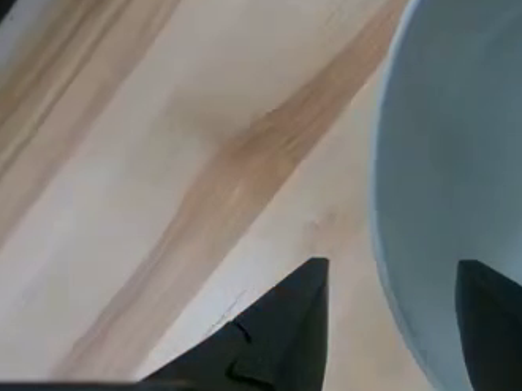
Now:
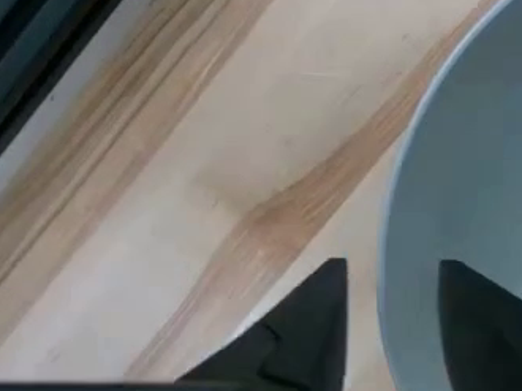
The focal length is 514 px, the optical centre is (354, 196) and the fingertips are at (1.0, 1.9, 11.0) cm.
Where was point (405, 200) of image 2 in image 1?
[391, 137]
